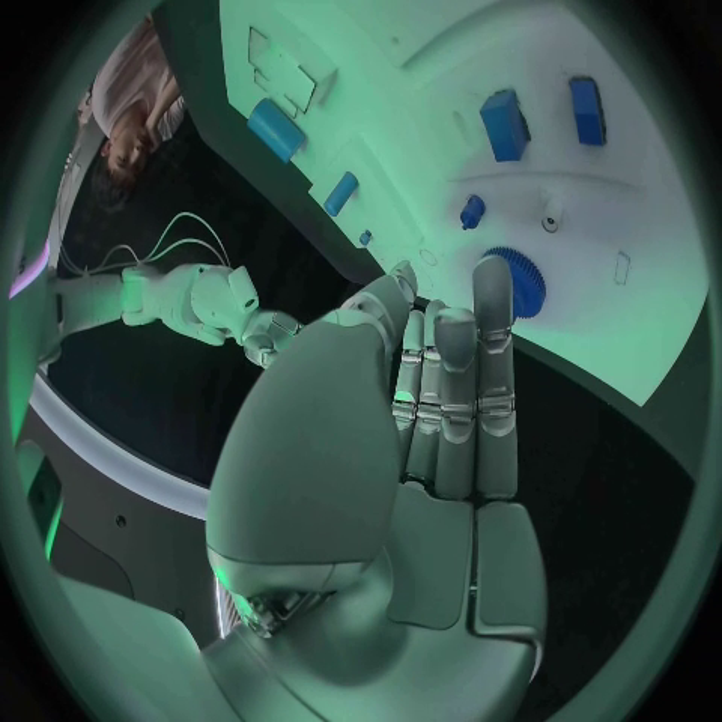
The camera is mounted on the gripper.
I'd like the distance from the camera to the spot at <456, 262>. Approximately 18.7 centimeters.
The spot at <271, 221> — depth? Somewhere near 61.3 centimeters.
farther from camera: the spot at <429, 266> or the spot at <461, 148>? It's the spot at <429, 266>.
